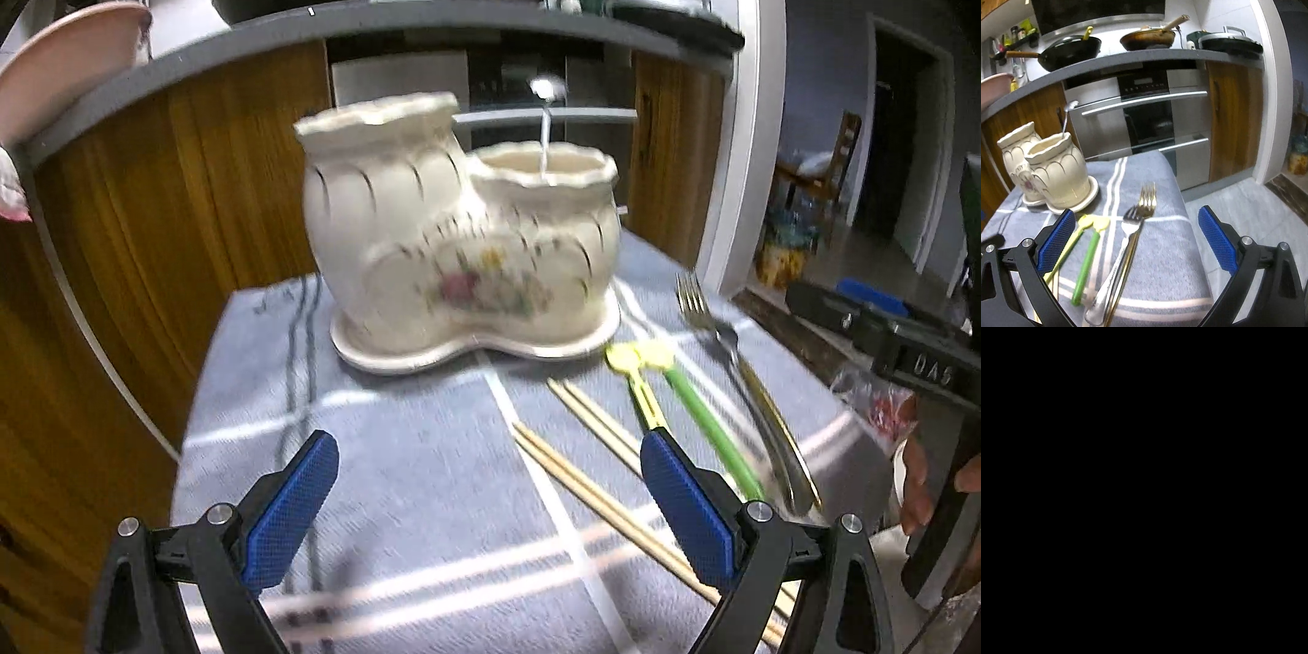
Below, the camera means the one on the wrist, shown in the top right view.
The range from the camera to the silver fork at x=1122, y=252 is 0.162 m.
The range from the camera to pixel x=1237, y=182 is 0.929 m.
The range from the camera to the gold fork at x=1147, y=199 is 0.230 m.
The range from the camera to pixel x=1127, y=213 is 0.216 m.
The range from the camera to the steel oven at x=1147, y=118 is 0.590 m.
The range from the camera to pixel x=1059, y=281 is 0.124 m.
